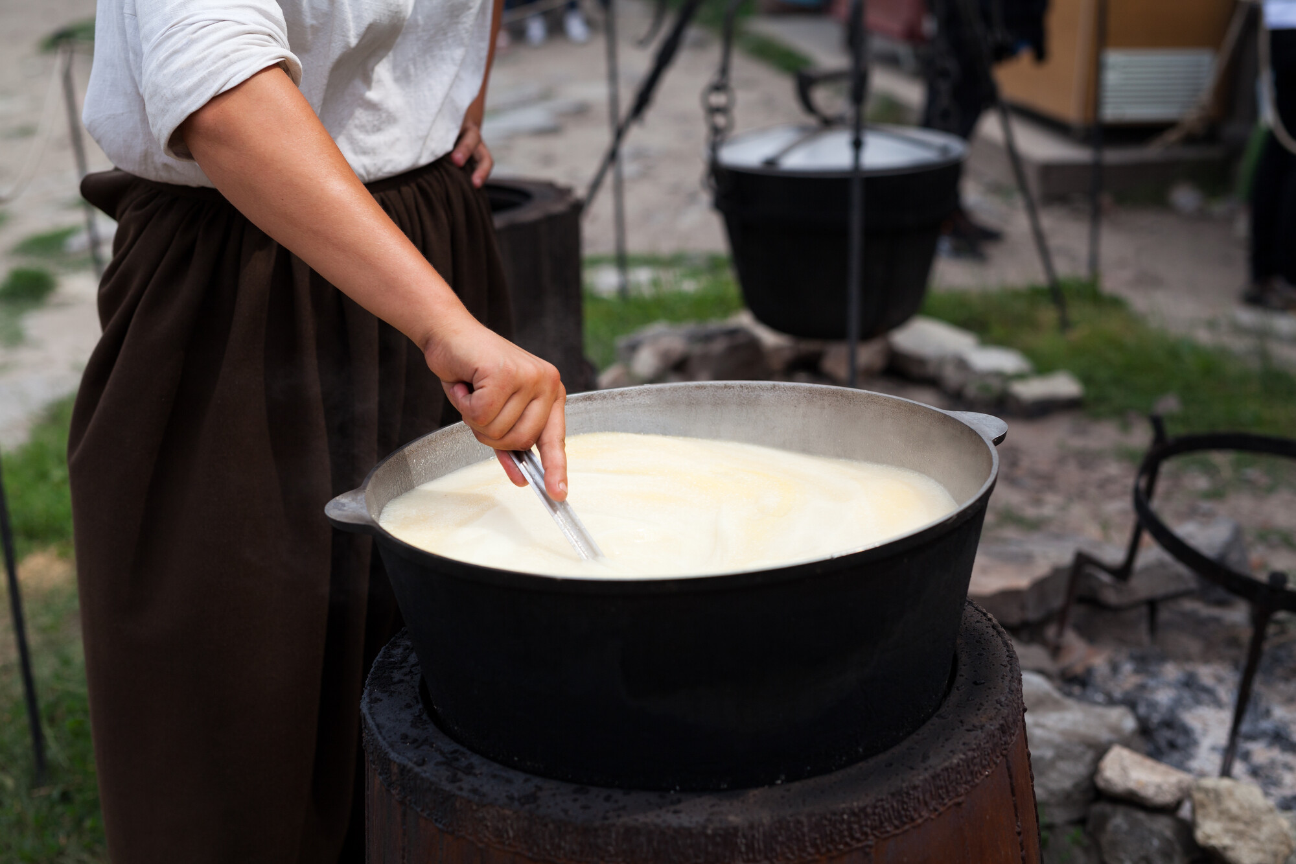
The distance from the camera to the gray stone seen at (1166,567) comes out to 2.14 meters.
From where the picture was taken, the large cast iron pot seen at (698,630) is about 1.11 meters away.
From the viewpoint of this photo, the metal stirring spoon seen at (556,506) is 1.20 meters away.
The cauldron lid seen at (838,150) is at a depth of 2.72 meters.
